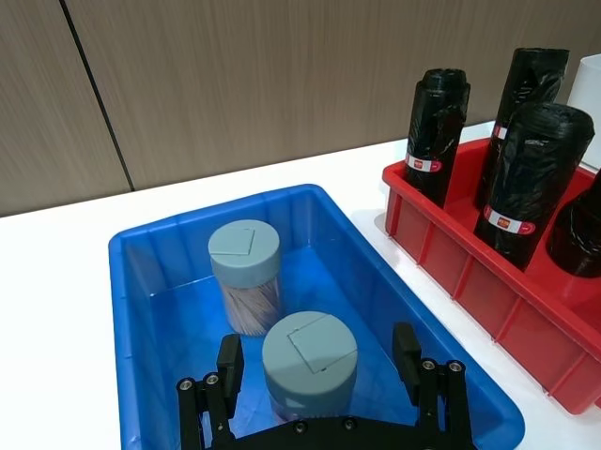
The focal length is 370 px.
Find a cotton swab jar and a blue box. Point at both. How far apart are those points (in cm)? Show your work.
Cotton swab jar: pixel (245, 246), depth ≈ 25.1 cm
Blue box: pixel (172, 325), depth ≈ 29.8 cm
Offset across the image ≈ 9.5 cm
Depth offset = 29.8 - 25.1 = 4.7 cm
Straight-line distance = √(offset across the image² + depth offset²) = √(9.5² + 4.7²) = 10.6 cm
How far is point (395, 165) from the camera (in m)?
0.354
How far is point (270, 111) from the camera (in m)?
0.465
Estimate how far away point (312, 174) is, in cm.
49.1
